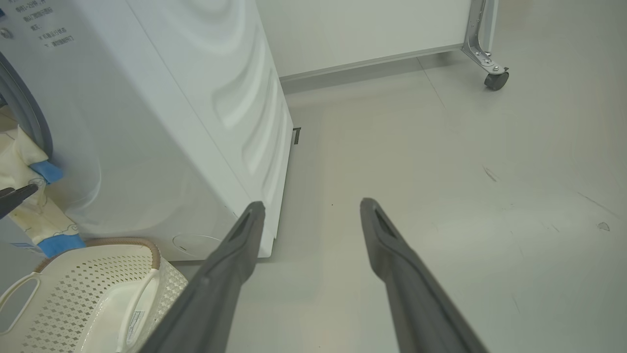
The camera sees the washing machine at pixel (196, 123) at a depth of 279 mm.
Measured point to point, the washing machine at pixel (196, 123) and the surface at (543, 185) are 625 mm apart.
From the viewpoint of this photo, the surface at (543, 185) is 456 mm away.
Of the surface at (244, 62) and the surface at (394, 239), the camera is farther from the surface at (244, 62).
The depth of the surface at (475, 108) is 640 mm.
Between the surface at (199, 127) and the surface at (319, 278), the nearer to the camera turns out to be the surface at (199, 127).
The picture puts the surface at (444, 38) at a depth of 712 mm.
